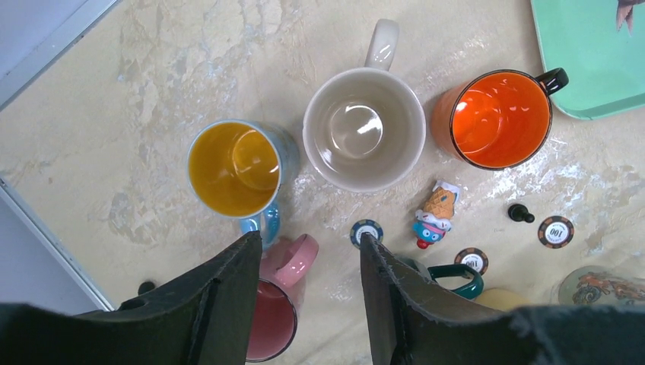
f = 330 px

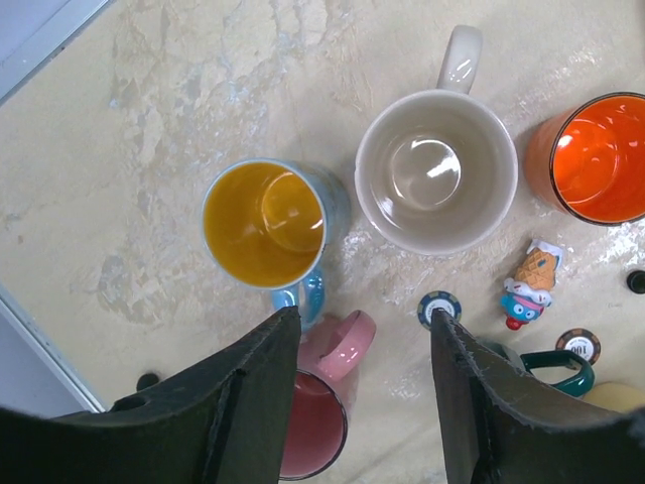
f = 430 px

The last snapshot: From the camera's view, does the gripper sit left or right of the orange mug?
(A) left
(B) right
A
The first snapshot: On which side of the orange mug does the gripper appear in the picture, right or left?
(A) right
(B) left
B
